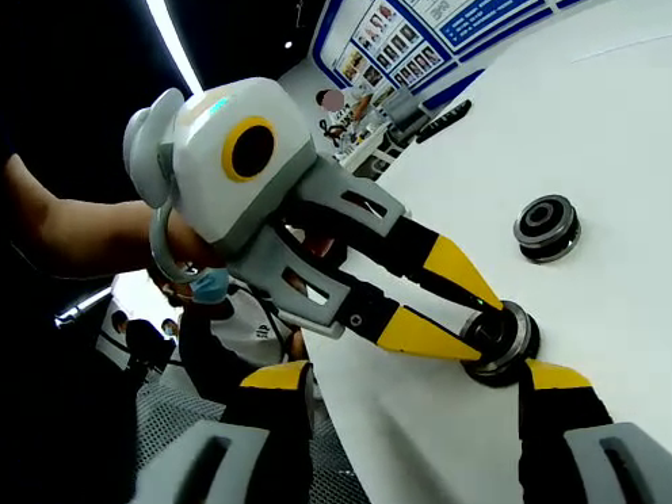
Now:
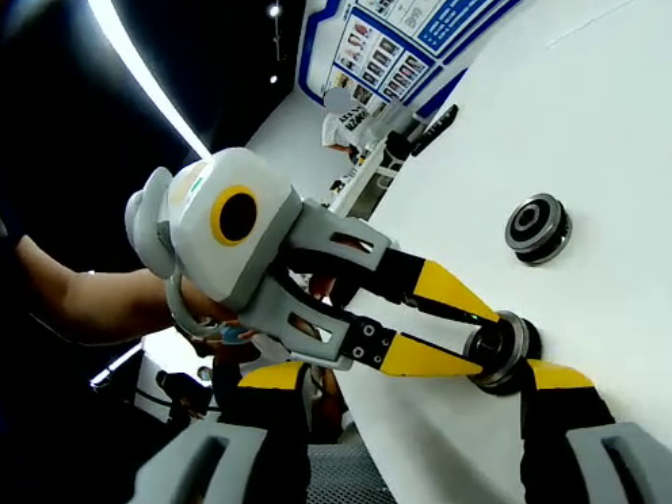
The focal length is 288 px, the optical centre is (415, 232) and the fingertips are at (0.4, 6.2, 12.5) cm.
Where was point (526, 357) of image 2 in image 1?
[524, 352]
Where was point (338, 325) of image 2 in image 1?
[337, 288]
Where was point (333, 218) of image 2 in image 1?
[347, 176]
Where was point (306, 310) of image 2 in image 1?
[304, 267]
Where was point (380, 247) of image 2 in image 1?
[393, 213]
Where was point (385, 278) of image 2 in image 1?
[393, 247]
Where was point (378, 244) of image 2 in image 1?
[392, 210]
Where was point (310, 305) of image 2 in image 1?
[309, 262]
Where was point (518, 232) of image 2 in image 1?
[528, 227]
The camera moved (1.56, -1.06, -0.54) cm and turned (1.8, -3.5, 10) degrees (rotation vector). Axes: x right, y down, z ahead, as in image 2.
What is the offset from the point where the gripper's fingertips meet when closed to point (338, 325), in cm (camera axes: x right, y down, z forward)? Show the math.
Match in image 1: (337, 288)
Lens distortion: too large to triangulate
Estimated depth ≈ 13.2 cm
Right of the camera ≈ -3.8 cm
Down from the camera ≈ 4.6 cm
From the fingertips = (right, down, depth) - fingertips = (-3.8, 4.6, 13.2) - (0.4, 6.2, 12.5) = (-4.2, -1.6, 0.7) cm
Between the fingers? maybe
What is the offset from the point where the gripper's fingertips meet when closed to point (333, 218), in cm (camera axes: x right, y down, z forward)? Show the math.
Match in image 1: (347, 176)
Lens distortion: small
With the camera's turn undone = (347, 176) rotated by (-1.8, 3.5, -10) degrees = (358, 197)
Disparity in x = 358 - 333 = 25 px
Pixels from centre = 358 - 415 = -57 px
Depth = (focal length * move right - pixels from centre * move ahead) / disparity = (288 * 1.56 - (-57) * (-0.54)) / 25 = (449.28 - 30.78) / 25 = 418.5 / 25 = 16.7 cm
Right of the camera = (x - centre x) * depth / focal length = (333 - 415) * 16.7 / 288 = -4.8 cm
Down from the camera = (y - centre y) * depth / focal length = (218 - 232) * 16.7 / 288 = -0.8 cm
From the fingertips = (right, down, depth) - fingertips = (-4.8, -0.8, 16.7) - (0.4, 6.2, 12.5) = (-5.2, -7.0, 4.2) cm
Between the fingers? no
